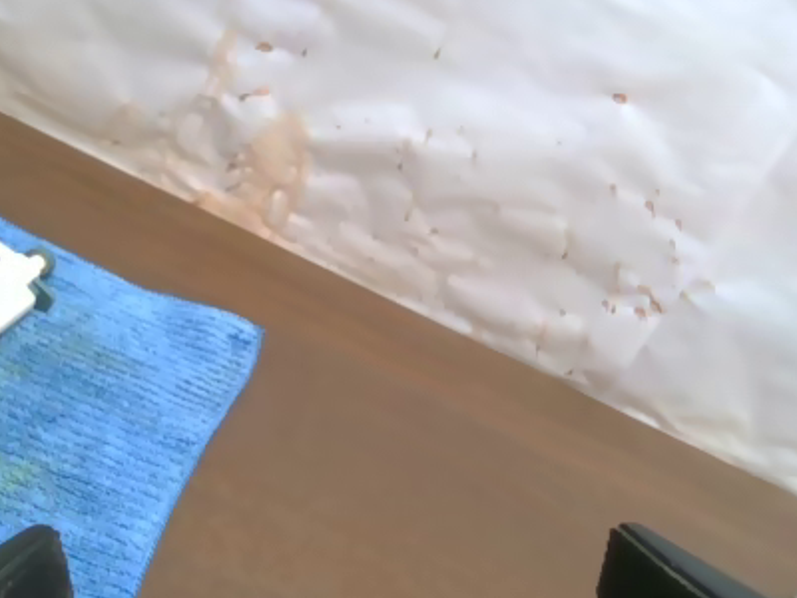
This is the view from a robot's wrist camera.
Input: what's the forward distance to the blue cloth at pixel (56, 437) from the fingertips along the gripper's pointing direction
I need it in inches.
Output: 7.0 inches
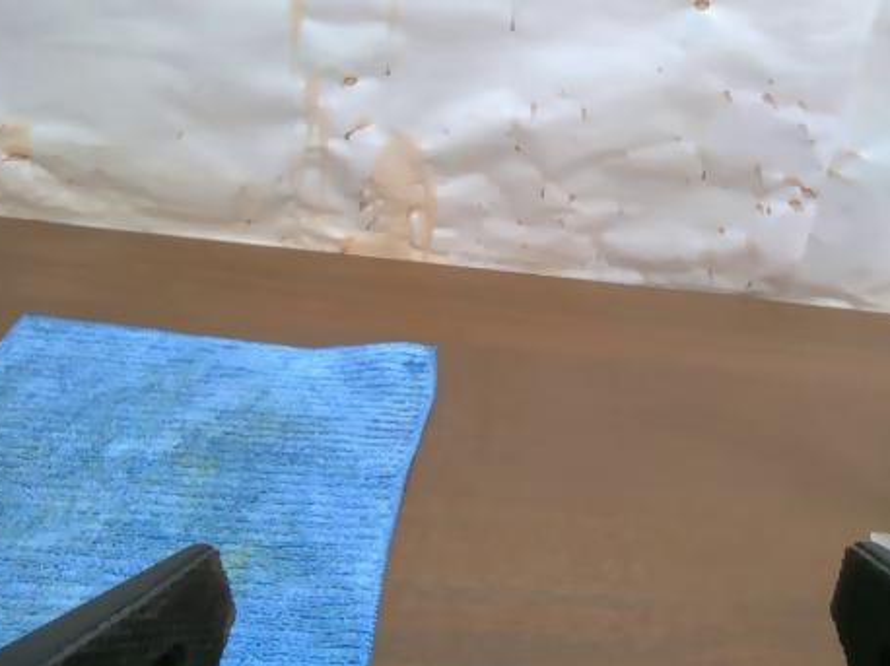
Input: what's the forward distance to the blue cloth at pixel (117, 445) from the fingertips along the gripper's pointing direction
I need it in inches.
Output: 7.9 inches
